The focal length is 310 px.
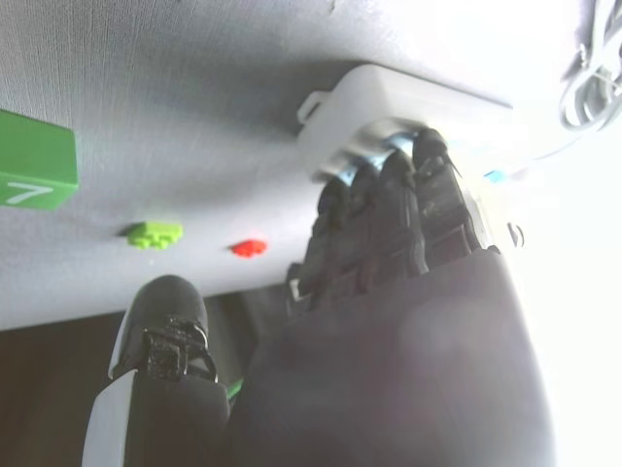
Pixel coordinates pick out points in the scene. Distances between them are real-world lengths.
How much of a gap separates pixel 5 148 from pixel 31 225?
0.118 meters

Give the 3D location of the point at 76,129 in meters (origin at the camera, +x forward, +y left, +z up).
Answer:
(0.136, 0.110, 0.049)

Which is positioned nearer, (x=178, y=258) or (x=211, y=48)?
(x=211, y=48)

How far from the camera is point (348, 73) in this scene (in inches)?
5.85

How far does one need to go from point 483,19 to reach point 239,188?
0.583ft

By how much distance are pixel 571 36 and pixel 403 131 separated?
0.370 ft

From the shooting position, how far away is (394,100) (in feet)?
0.467

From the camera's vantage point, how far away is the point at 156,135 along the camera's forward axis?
155 millimetres

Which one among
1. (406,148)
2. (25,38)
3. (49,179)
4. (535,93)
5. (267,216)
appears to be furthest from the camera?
(267,216)

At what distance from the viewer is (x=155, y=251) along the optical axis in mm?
318

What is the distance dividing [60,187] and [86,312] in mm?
486

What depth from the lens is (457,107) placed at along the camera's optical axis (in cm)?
17.1

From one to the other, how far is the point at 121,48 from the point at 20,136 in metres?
0.055

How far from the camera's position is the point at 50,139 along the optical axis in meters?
0.126

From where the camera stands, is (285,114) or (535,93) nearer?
(285,114)

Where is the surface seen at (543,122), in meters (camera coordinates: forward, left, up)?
(0.265, -0.182, 0.102)

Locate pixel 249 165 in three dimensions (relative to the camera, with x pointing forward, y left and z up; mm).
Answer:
(209, 53, 51)

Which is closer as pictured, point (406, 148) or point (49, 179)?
point (49, 179)

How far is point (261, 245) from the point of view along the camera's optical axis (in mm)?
393

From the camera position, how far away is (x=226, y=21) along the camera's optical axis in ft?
0.357

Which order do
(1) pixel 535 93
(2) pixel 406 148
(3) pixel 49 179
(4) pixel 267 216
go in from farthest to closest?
(4) pixel 267 216
(1) pixel 535 93
(2) pixel 406 148
(3) pixel 49 179

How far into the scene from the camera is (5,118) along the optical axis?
0.377ft

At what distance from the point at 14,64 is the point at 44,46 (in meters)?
0.014
